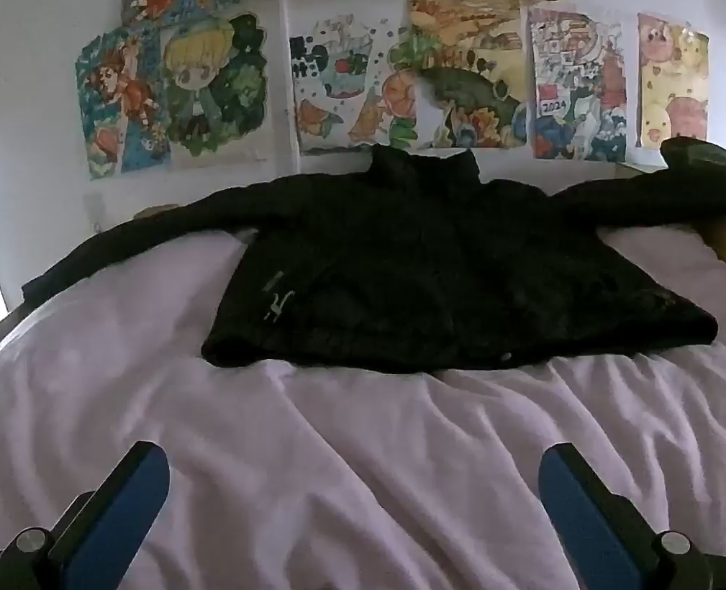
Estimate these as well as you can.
[request] So how far away from us is the spot at x=244, y=488 in this picture? [m] Answer in JSON.
[reply] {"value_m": 0.214}
[request] What distance is there between the spot at x=212, y=58 and the spot at x=319, y=134? [m] Answer in JSON.
[reply] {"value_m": 0.304}
[request] distance from camera to the spot at x=69, y=31? [m] Answer in JSON.
[reply] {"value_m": 0.782}
[request] Could you estimate how far the spot at x=34, y=396 is from the camera? [m] Answer in JSON.
[reply] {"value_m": 0.260}
[request] From where the camera stands, is the spot at x=180, y=224 or the spot at x=198, y=370 closer? Answer in JSON.
[reply] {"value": "spot at x=198, y=370"}
[request] How far does the spot at x=319, y=134 lie from the point of view of this shot? [m] Answer in JSON.
[reply] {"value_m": 0.922}
[request] What depth does the camera see the spot at x=212, y=58 at? [m] Answer in JSON.
[reply] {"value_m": 0.847}
